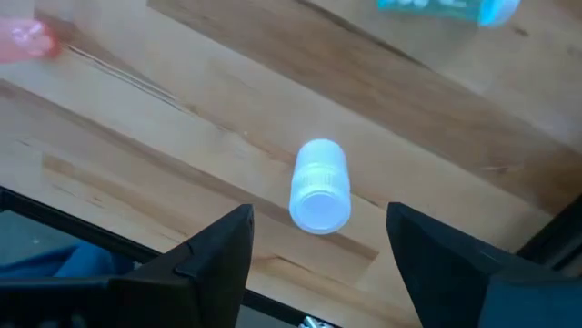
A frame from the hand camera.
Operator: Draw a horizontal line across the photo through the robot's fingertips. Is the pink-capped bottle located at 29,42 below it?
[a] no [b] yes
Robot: [a] no
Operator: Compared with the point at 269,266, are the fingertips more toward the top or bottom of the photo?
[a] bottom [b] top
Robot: [b] top
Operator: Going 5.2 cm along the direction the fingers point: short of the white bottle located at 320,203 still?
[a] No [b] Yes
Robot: [a] No
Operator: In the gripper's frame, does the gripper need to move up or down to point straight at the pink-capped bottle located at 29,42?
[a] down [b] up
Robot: [b] up
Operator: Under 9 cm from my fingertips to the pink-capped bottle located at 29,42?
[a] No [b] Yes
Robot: [a] No
